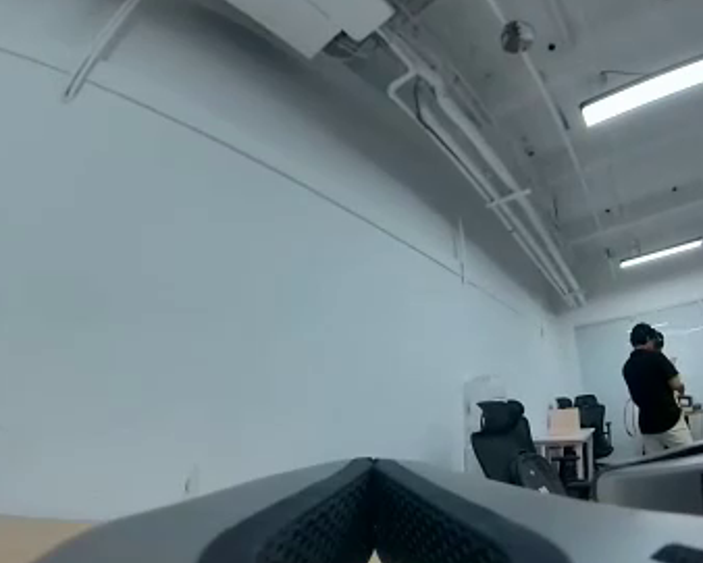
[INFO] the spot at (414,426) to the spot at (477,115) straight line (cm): 232
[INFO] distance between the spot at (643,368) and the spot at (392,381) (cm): 206
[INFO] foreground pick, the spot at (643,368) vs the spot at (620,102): spot at (620,102)
